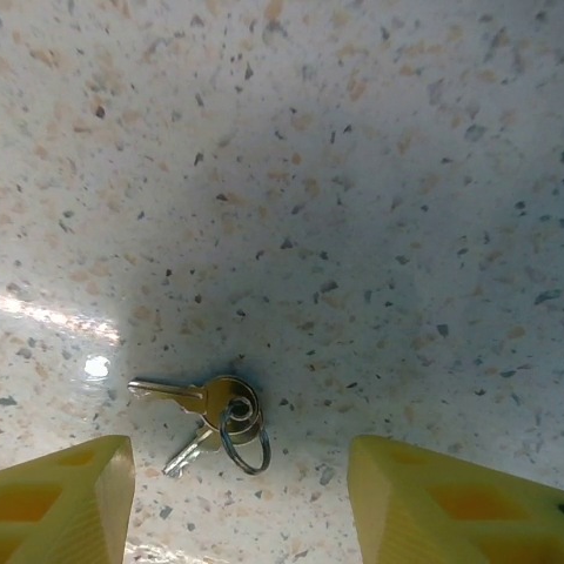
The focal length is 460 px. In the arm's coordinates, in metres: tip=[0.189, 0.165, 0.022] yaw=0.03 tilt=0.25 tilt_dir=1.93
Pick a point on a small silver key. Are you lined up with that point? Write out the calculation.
Small silver key: at (206, 441)
Where the gripper would land: (244, 425)
Gap right in the image ≈ -0.009 m
Gap up in the image ≈ -0.006 m
Image right, in the arm's axes = (cos(yaw), sin(yaw)) = (cos(0.03), sin(0.03)) = (1.000, 0.030)
Image up, in the arm's axes = (-sin(yaw), cos(yaw)) = (-0.030, 1.000)
Move = gap right * image right + gap up * image up = -0.009 * (1.000, 0.030) + (-0.006) * (-0.030, 1.000) = (-0.009, -0.006) m
Goal = tip + move = (0.189, 0.165) + (-0.009, -0.006) = (0.180, 0.159) m
Distance to move = sqrt((-0.009)^2 + (-0.006)^2) = 0.011 m
Lined up (within 0.02 m)? 0.011 < 0.02, so yes
